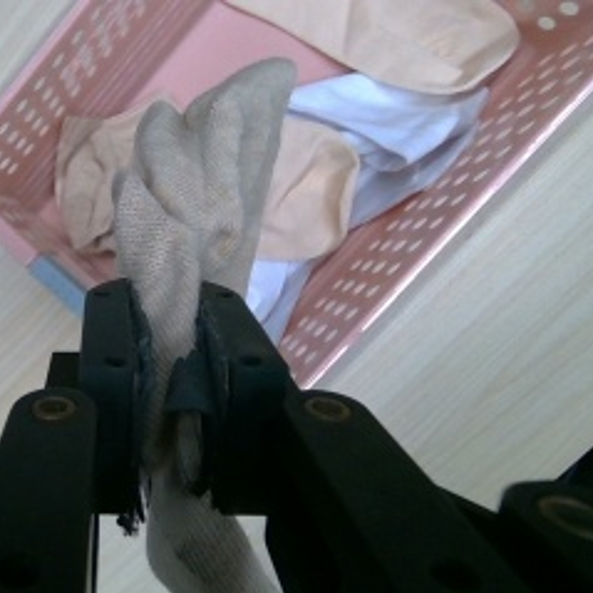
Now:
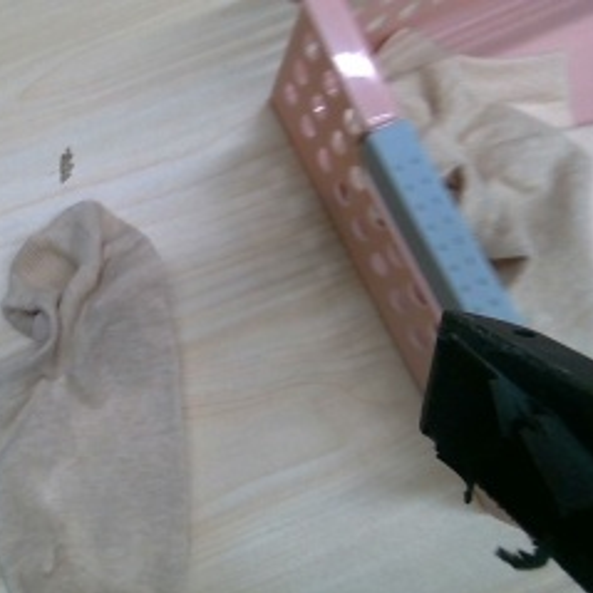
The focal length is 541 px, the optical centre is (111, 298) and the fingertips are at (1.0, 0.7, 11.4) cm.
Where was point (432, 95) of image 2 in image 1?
[97, 158]
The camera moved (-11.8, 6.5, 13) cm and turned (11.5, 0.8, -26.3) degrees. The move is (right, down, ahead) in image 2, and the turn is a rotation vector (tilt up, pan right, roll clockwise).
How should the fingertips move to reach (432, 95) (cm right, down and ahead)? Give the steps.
Match in image 1: (97, 158)
Lens distortion: small
Without the rotation = (97, 158) rotated by (-11.5, -0.8, 26.3) degrees = (128, 272)
Shift in x = 128 - 432 = -304 px
Pixels from centre = 128 - 111 = 17 px
Depth = (focal length · move right - pixels from centre · move ahead) / shift = (541 · (-11.8) - 17 · 13) / (-304) = (-6383.8 - 221) / (-304) = -6604.8 / (-304) = 21.7 cm
Right of the camera = (x - centre x) · depth / focal length = (432 - 111) · 21.7 / 541 = 12.9 cm
Down from the camera = (y - centre y) · depth / focal length = (95 - 298) · 21.7 / 541 = -8.1 cm
From the fingertips = (right, down, depth) - fingertips = (12.9, -8.1, 21.7) - (1.0, 0.7, 11.4) = (11.9, -8.8, 10.3) cm
Between the fingers? no
